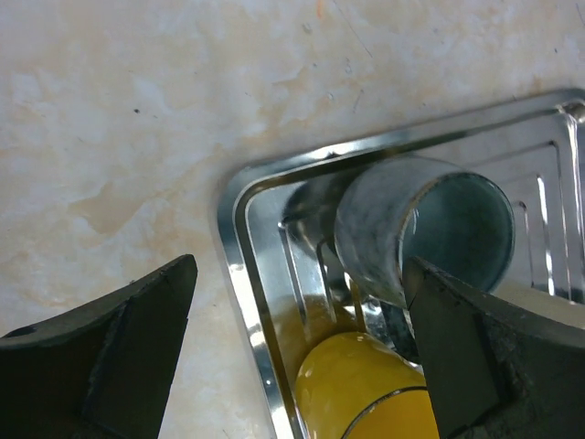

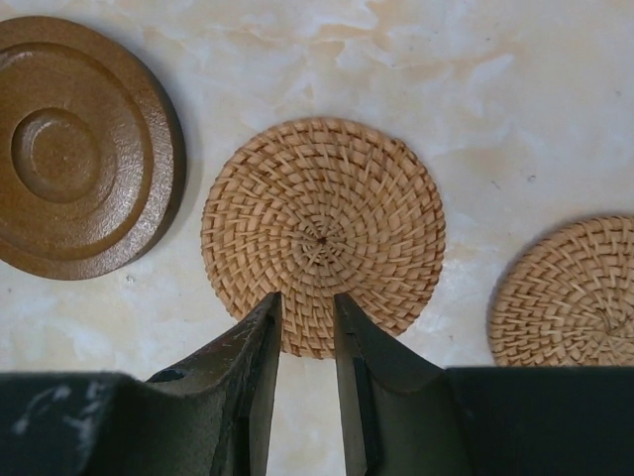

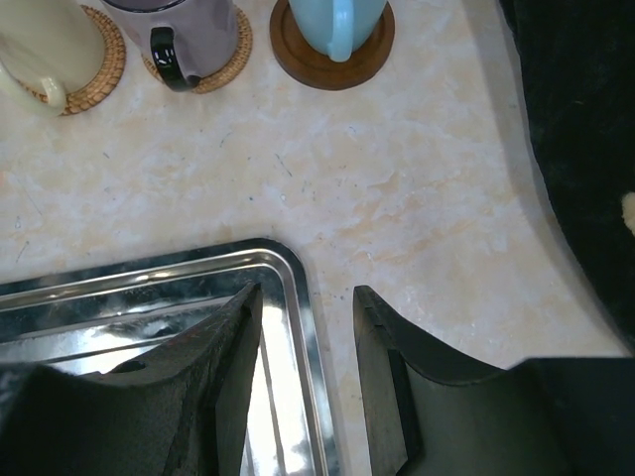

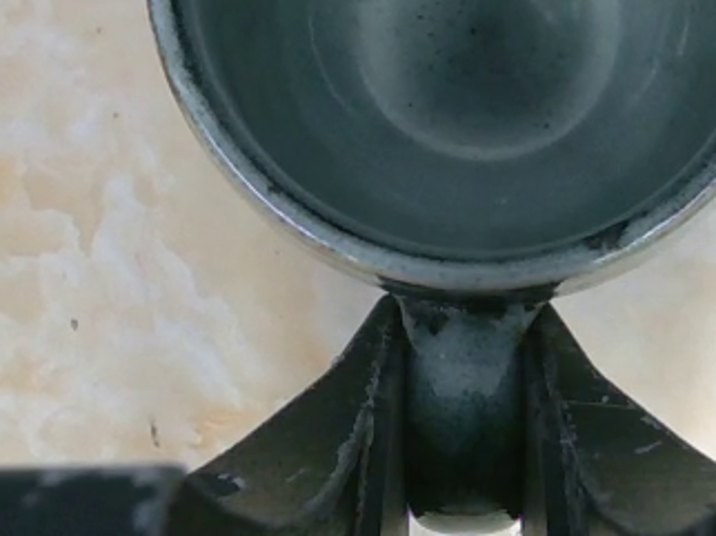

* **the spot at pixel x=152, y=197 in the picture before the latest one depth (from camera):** 0.320 metres
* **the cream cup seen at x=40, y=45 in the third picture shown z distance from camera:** 0.278 metres
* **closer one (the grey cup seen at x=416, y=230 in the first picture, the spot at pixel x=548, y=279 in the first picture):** The grey cup seen at x=416, y=230 in the first picture
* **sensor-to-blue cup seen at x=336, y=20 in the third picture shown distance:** 0.232 metres
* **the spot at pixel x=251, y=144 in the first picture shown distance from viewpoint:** 0.240 metres
